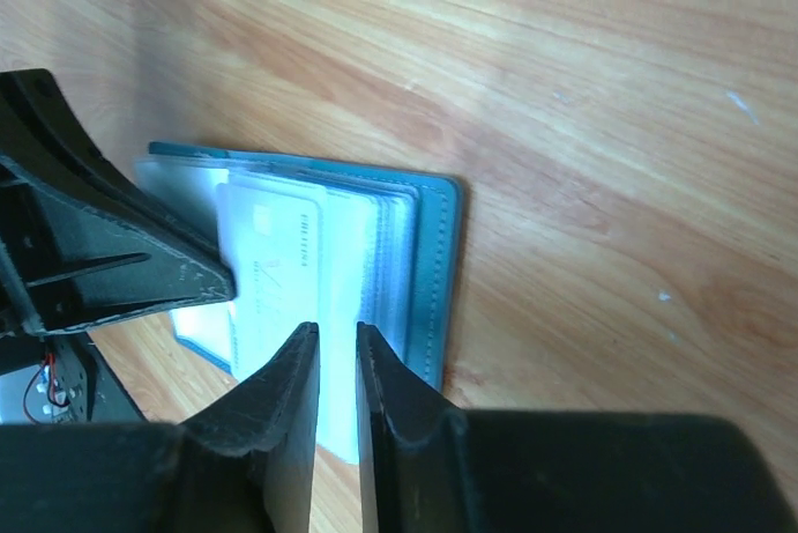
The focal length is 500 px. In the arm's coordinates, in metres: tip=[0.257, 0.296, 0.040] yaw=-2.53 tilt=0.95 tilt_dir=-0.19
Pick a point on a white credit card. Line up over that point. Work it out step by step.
White credit card: at (268, 220)
Going straight down, the gripper lands at: (376, 312)
Gap right in the picture ≈ -0.036 m
Gap up in the picture ≈ 0.030 m
Picture right, in the arm's axes = (cos(yaw), sin(yaw)) = (cos(-2.53), sin(-2.53)) = (-0.819, -0.574)
Picture up, in the arm's axes = (-sin(yaw), cos(yaw)) = (0.574, -0.819)
Move = gap right * picture right + gap up * picture up = -0.036 * (-0.819, -0.574) + 0.030 * (0.574, -0.819) = (0.047, -0.004) m
Target = tip + move = (0.257, 0.296) + (0.047, -0.004) = (0.304, 0.292) m
Distance to move = sqrt(0.047^2 + (-0.004)^2) = 0.047 m
Lined up before moving (within 0.02 m)? 0.047 >= 0.02, so no
